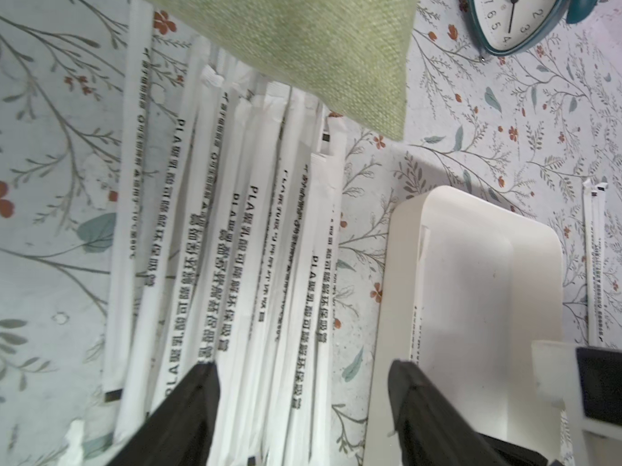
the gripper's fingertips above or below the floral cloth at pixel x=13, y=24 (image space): below
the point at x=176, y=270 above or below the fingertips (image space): above
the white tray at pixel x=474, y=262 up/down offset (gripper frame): down by 0.079 m
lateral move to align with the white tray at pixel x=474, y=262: right by 0.147 m
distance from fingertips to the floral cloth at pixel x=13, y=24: 0.207 m
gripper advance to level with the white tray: 0.162 m
